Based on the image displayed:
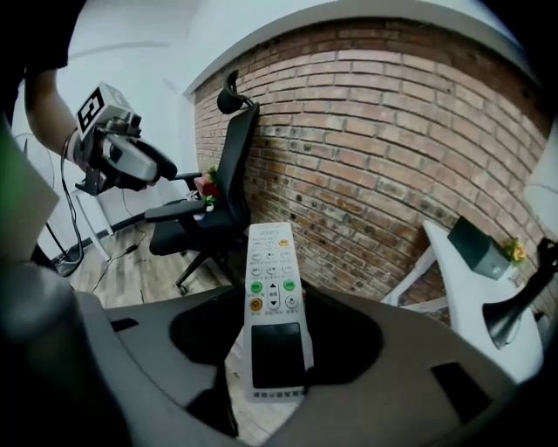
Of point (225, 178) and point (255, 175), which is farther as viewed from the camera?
point (255, 175)

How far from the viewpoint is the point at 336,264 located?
2.091 feet

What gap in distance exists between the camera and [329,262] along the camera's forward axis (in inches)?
26.37

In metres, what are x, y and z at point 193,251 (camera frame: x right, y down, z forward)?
(-0.725, 0.259, 1.044)

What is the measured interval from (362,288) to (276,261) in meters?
0.722

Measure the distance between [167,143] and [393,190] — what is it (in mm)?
2057

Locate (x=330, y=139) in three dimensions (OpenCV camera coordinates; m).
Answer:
(0.215, -0.328, 0.451)

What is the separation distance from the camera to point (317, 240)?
2.207 feet

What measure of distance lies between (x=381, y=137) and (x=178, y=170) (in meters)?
1.992

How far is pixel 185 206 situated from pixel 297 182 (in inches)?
19.80

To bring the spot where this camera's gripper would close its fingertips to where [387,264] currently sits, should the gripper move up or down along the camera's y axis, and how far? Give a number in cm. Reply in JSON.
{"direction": "down", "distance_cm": 12.6}

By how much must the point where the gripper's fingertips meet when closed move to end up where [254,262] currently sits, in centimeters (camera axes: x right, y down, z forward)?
(-1.1, -2.1, -0.3)

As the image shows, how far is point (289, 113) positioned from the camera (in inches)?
20.23

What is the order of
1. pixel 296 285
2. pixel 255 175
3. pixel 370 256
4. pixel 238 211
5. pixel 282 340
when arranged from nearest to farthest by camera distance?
pixel 282 340
pixel 296 285
pixel 370 256
pixel 238 211
pixel 255 175

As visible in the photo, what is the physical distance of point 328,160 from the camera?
49.5 cm

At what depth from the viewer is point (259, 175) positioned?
790mm

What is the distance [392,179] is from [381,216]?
14.1cm

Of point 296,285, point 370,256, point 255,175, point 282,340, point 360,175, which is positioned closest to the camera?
point 282,340

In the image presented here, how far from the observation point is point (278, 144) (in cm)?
61.9

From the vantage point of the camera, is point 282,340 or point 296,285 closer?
point 282,340

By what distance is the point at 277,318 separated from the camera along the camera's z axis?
8.1 centimetres

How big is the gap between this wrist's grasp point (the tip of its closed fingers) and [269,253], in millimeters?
27

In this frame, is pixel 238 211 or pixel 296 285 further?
pixel 238 211

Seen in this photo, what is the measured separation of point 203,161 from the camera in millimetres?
1321

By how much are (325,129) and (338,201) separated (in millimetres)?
300

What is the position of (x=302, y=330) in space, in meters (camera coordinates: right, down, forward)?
(0.018, 0.074, 0.075)

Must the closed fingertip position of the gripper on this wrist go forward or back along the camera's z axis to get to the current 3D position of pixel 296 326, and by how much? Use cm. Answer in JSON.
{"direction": "back", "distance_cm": 2.9}
